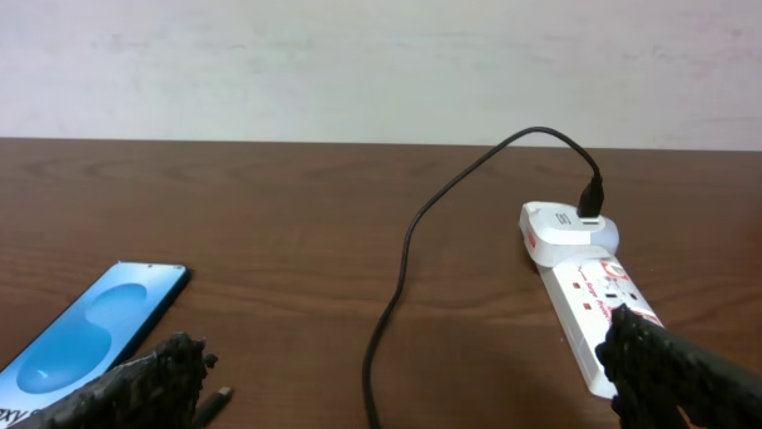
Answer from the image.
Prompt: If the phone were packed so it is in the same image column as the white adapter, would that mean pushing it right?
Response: yes

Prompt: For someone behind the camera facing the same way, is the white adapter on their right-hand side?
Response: yes

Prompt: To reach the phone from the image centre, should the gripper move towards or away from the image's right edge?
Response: away from

